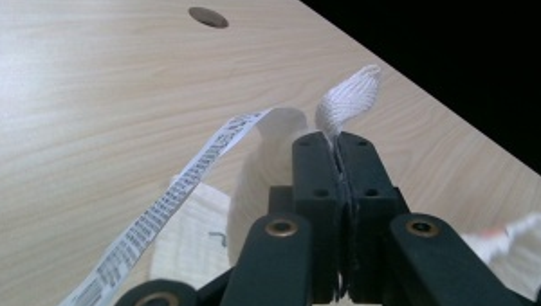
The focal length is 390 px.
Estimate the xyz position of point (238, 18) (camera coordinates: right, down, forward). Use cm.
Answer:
(-4.0, -17.4, 50.3)

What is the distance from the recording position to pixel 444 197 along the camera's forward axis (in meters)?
0.371

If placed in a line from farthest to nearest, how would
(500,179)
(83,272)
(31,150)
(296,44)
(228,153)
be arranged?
(296,44) > (500,179) > (228,153) > (31,150) > (83,272)

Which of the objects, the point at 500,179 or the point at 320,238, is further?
the point at 500,179

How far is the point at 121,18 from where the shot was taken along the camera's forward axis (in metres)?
0.389

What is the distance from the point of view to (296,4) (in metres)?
0.643

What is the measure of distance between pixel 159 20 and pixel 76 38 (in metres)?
0.101

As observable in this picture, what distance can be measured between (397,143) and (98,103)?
0.293m

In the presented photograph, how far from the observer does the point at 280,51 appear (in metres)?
0.478

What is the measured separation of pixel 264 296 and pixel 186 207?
0.646 ft

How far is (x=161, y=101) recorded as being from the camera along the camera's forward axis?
0.315 meters

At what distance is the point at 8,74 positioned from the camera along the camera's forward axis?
0.273 m

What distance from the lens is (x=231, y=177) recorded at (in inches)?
11.08

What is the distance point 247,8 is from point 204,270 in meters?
0.423

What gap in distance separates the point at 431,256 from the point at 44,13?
38.4 cm

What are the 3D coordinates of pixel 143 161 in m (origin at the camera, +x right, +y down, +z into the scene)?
(-0.083, 0.005, 0.262)

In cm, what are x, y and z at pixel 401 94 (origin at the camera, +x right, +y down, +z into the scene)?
(18.0, -8.1, 52.5)

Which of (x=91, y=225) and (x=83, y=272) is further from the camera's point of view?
(x=91, y=225)

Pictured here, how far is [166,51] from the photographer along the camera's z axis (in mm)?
375

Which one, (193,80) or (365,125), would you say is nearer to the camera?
(193,80)

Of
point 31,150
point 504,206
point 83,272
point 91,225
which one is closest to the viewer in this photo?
point 83,272

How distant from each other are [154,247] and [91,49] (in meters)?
0.199

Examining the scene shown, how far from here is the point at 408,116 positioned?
482 millimetres
